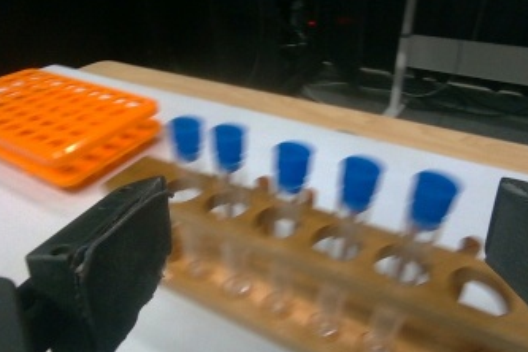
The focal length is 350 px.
To place the orange rack at pixel <54, 122> at the blue cap at pixel <362, 168>, the robot would have to move it horizontally to the right in the image.
Pushing the orange rack at pixel <54, 122> to the blue cap at pixel <362, 168> moves it, in depth from the camera, closer
